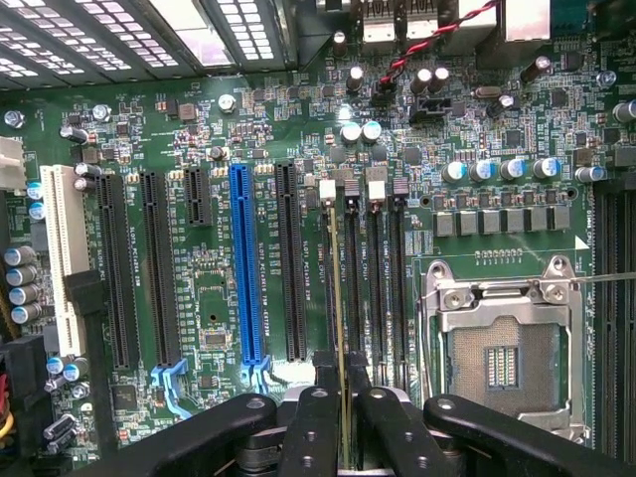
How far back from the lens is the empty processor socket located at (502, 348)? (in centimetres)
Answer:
17.9 cm.
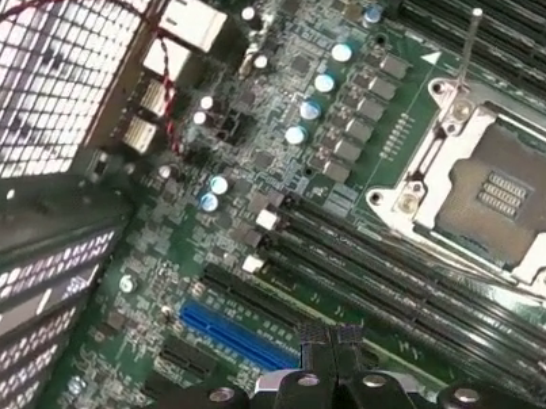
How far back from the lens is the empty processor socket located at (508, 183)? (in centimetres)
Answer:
22.7 cm.
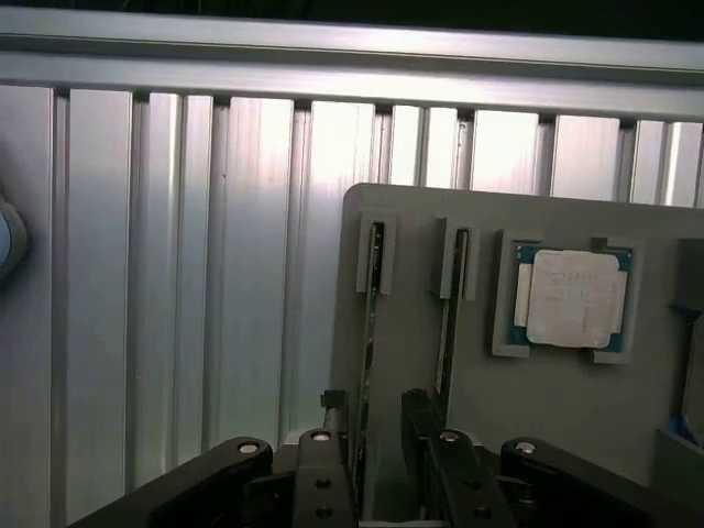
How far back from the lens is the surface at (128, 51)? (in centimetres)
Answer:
20.1 cm.
